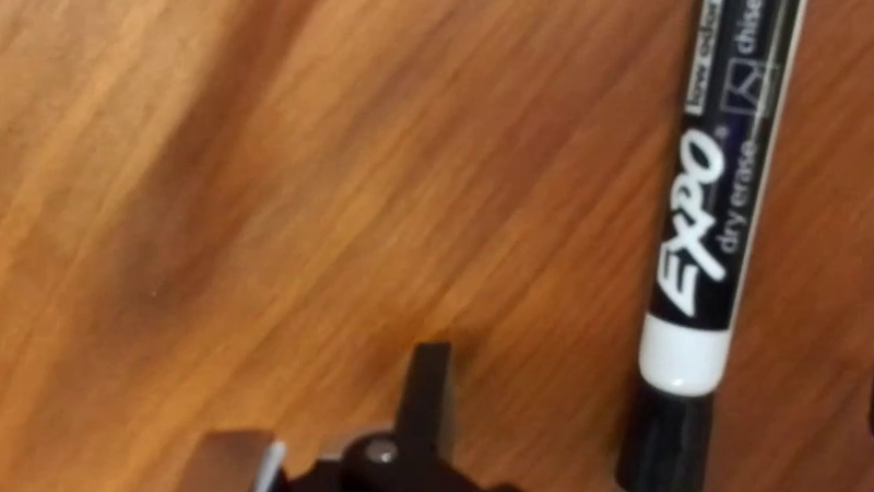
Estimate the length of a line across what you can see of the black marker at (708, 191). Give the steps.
Real span ≈ 1.7 cm
Opposite edges: (669, 183), (761, 203)
Apparent span = √((761 - 669)² + (203 - 183)²) = 94 px
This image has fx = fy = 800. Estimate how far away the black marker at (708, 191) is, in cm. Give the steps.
Depth = focal length · real span / apparent span = 800 · 1.7 / 94 = 14.5 cm
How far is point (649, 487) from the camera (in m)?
0.159
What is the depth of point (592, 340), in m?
0.161
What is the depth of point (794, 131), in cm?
15.2
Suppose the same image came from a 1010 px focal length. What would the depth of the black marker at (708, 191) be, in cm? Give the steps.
Depth = focal length · real span / apparent span = 1010 · 1.7 / 94 = 18.3 cm
